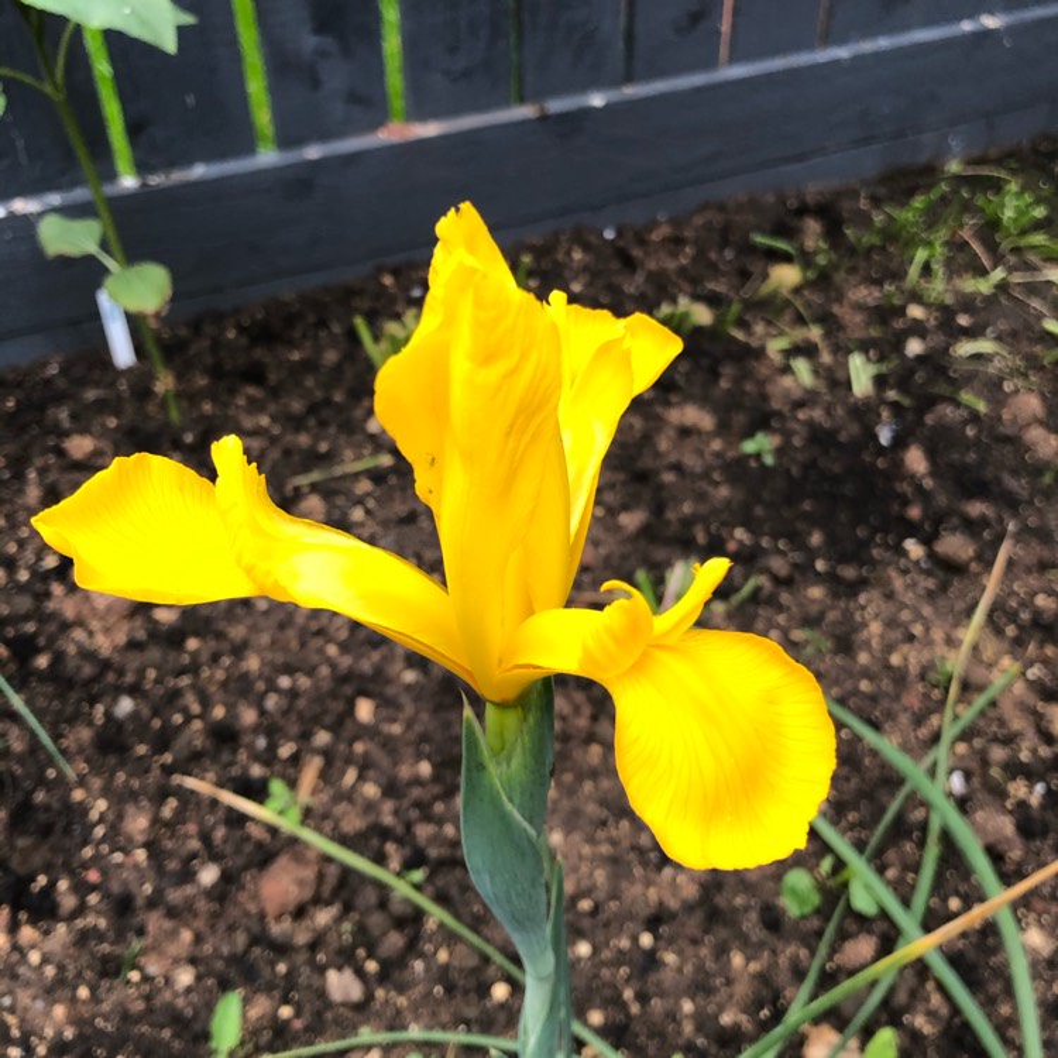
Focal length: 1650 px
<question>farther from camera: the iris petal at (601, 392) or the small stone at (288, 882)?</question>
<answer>The small stone is the farther one.</answer>
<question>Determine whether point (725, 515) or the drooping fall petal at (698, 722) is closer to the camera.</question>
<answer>The drooping fall petal at (698, 722) is closer.</answer>
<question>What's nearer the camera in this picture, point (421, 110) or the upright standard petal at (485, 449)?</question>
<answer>I'd say the upright standard petal at (485, 449).</answer>
